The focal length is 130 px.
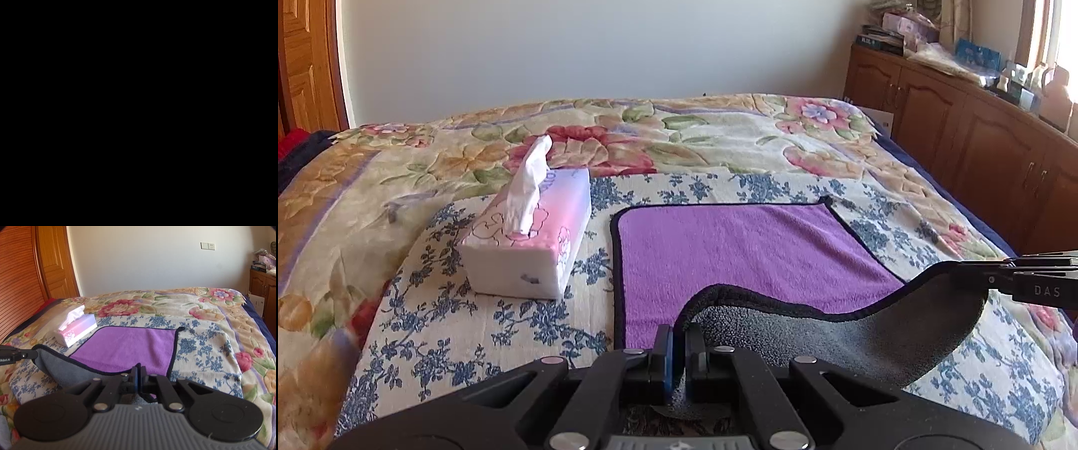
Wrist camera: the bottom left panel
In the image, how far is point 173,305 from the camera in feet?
1.817

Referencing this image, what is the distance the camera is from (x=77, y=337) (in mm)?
375

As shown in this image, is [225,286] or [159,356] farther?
[225,286]

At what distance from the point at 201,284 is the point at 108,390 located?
1.479 metres

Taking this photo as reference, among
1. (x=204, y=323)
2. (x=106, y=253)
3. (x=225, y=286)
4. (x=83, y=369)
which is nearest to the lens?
(x=83, y=369)

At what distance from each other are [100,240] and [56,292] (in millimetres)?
854

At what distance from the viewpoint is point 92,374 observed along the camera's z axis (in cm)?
16.2

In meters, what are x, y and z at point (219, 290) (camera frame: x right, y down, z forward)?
(0.482, -0.288, 0.613)

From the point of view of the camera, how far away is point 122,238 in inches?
44.55

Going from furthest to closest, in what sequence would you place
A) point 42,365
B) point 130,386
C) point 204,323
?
point 204,323 > point 42,365 > point 130,386

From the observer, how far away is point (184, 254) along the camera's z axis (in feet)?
3.526

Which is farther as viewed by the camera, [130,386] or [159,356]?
[159,356]

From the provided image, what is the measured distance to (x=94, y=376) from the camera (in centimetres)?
15.9

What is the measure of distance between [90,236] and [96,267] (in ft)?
1.552

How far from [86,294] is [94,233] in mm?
923

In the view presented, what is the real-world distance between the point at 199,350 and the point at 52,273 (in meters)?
1.721

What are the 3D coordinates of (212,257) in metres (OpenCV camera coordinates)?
(0.779, -0.861, 0.978)

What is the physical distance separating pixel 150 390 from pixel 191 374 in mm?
148

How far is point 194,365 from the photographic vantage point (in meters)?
0.235

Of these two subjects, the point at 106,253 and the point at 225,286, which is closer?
the point at 225,286

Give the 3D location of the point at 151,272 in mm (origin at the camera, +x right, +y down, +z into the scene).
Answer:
(147, -751, 1309)

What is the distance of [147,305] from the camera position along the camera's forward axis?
602 millimetres

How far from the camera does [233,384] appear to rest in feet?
0.569
